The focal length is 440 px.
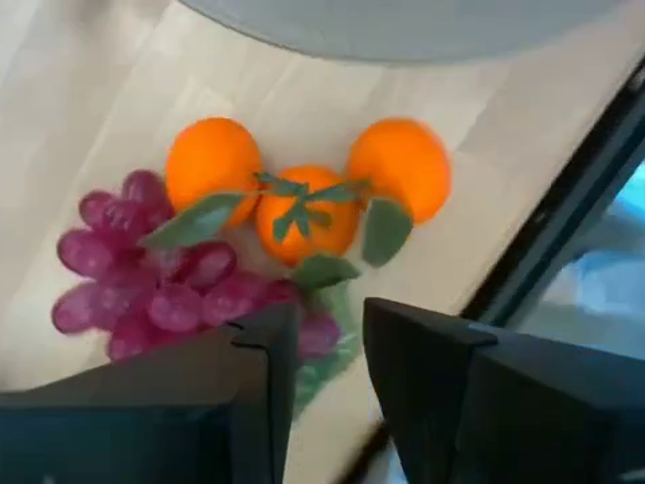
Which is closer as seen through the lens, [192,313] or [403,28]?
[192,313]

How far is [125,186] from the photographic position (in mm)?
180

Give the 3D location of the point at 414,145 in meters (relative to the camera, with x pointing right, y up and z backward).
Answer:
(0.034, 0.036, -0.165)

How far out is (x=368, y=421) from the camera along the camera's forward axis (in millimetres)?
229

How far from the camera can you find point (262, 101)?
0.193 m

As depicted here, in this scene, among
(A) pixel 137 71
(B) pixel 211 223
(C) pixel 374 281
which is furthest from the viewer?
(C) pixel 374 281

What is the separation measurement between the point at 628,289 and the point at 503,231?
2.76 inches

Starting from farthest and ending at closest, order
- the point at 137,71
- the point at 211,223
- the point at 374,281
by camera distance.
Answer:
the point at 374,281 > the point at 137,71 > the point at 211,223

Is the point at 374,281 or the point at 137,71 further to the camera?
the point at 374,281

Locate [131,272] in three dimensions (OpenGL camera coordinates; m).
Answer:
(-0.070, -0.011, -0.153)

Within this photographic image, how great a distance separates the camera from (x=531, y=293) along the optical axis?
219 mm

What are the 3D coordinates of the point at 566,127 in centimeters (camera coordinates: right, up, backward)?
(11.2, 5.3, -21.0)

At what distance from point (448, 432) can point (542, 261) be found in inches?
6.91

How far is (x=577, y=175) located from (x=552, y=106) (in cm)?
3.4

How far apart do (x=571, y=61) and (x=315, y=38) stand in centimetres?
11.6

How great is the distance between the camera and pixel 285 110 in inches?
7.67

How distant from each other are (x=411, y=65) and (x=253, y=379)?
0.181m

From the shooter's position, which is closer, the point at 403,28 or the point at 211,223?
the point at 211,223

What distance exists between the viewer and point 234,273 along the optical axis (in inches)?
6.82

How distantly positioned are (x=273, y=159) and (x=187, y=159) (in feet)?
0.163

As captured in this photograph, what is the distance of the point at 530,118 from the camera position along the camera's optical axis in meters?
0.208

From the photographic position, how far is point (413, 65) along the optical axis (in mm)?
196

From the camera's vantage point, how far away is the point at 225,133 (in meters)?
0.164
